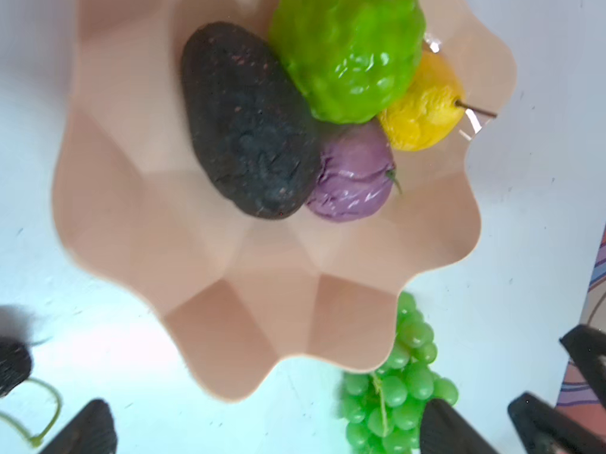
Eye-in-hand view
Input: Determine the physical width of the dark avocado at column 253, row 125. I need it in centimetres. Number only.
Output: 5.4
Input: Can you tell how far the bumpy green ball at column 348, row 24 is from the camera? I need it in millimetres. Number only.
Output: 167
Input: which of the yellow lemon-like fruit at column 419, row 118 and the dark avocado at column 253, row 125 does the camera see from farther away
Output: yellow lemon-like fruit
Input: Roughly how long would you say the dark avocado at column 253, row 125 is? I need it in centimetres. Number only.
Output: 8.5
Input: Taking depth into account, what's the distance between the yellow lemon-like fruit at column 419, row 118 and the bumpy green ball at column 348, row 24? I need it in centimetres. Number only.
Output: 7.2
